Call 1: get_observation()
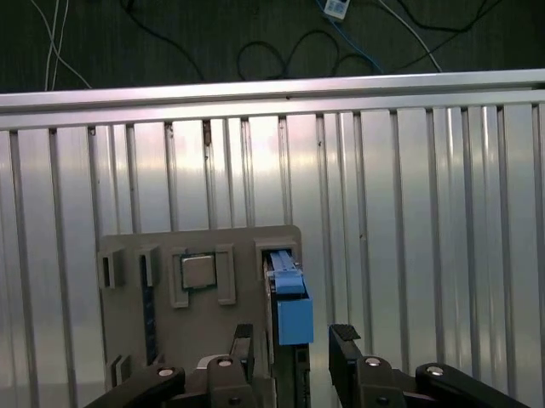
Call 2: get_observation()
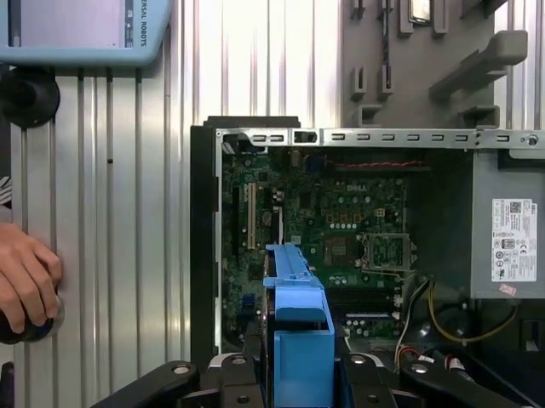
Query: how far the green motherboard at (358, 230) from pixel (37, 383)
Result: Approx. 49.4 cm
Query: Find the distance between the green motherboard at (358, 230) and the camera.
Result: Approx. 45.2 cm
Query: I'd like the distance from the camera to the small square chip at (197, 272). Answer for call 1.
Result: Approx. 33.8 cm
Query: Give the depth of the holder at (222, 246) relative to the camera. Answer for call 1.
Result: Approx. 33.9 cm
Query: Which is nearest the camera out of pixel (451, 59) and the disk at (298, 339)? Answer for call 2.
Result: The disk at (298, 339)
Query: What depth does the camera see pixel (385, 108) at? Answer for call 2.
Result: Approx. 46.0 cm
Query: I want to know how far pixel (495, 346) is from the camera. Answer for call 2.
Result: Approx. 41.6 cm
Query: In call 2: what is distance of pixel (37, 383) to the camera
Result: Approx. 46.7 cm
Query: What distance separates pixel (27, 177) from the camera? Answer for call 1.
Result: Approx. 34.7 cm
